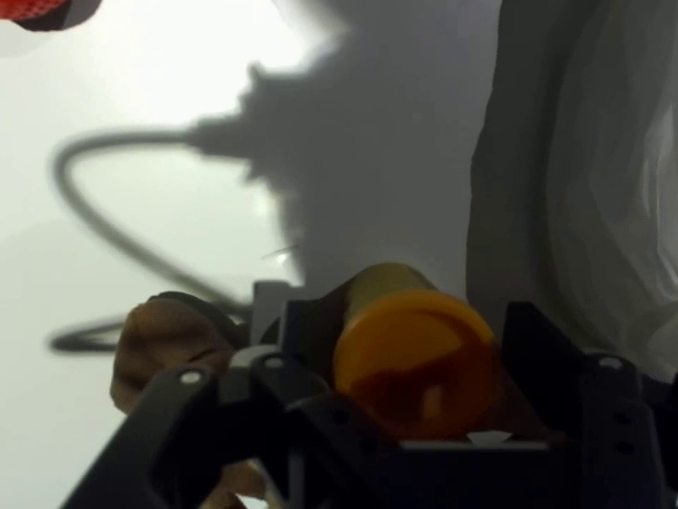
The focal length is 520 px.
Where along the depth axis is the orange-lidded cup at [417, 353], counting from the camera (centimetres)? 15.4 centimetres.
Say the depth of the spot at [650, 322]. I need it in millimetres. 174 millimetres.
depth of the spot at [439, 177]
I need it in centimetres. 20.0 centimetres.
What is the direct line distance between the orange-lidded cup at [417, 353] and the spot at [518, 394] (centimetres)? 3.6 centimetres.
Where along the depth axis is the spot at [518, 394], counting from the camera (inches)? 6.4 inches.
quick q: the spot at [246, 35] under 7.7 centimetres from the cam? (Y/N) N.
